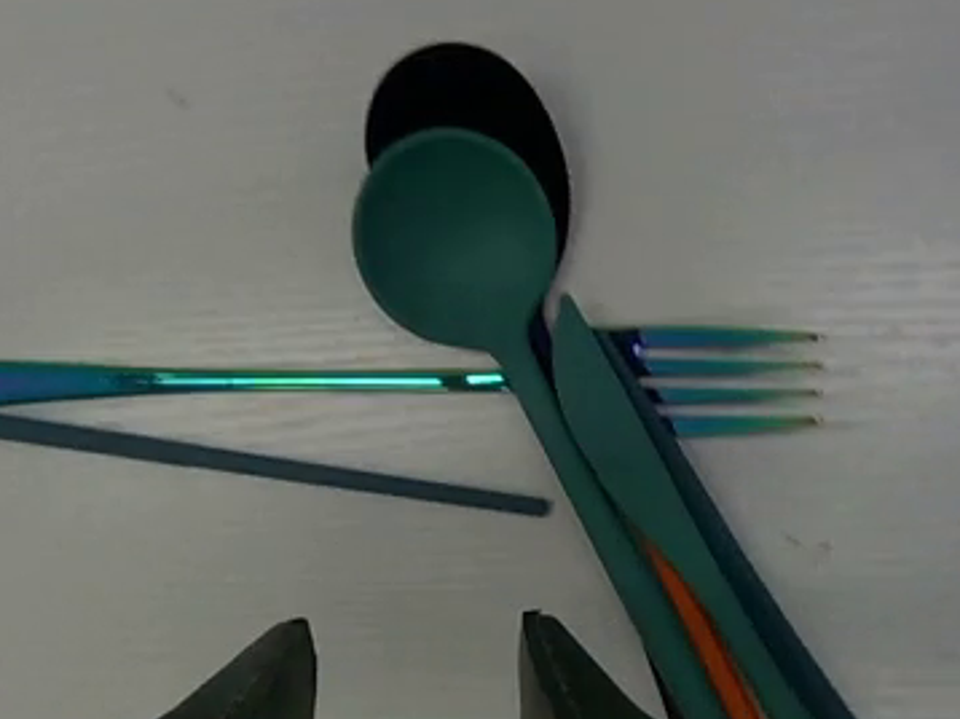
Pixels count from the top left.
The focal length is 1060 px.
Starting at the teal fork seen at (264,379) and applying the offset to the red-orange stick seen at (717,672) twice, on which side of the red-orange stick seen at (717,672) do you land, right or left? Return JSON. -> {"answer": "right"}
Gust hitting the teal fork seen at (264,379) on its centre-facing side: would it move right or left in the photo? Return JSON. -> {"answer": "left"}
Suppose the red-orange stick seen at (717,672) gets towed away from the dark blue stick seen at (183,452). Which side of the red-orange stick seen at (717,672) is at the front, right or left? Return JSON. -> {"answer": "right"}
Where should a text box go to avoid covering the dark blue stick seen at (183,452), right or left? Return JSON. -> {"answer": "right"}
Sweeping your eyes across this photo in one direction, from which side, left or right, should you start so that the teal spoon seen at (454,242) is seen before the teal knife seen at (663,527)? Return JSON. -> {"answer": "left"}
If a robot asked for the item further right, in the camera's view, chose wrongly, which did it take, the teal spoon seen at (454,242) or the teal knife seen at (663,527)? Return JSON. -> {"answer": "the teal spoon"}
